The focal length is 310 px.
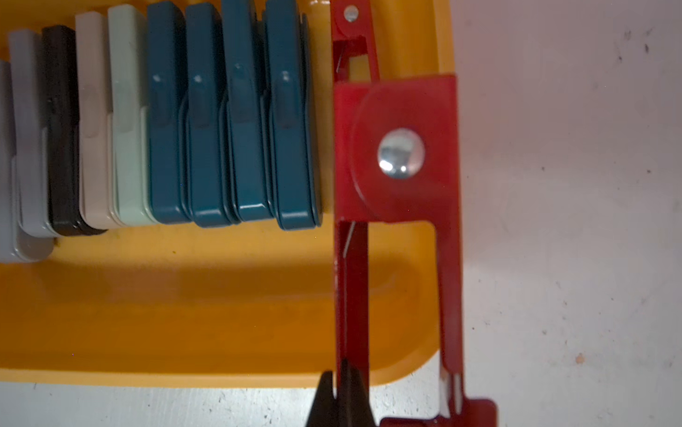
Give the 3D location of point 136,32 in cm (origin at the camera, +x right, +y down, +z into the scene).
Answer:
(-14.1, -11.7, 21.9)

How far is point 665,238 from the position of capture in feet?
0.653

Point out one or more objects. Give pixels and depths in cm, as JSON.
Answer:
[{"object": "yellow storage box", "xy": [153, 317], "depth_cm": 24.0}]

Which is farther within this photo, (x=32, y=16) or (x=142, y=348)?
(x=32, y=16)

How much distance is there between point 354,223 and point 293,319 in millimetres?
147

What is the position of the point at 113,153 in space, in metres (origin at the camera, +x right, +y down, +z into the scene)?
(-0.159, -0.039, 0.222)

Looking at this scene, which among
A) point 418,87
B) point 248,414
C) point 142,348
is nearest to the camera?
point 418,87

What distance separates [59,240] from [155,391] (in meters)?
0.142

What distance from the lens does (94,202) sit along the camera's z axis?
224mm

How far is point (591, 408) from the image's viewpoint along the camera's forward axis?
206 mm

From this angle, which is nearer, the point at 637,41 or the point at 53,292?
the point at 637,41

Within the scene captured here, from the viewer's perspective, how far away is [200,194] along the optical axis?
8.19 inches

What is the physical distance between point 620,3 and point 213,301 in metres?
0.347

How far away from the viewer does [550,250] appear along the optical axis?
20.7 centimetres

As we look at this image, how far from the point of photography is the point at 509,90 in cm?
21.0

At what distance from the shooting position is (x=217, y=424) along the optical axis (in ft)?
0.816

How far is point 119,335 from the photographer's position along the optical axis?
21.8cm

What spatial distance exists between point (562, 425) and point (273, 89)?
283 mm
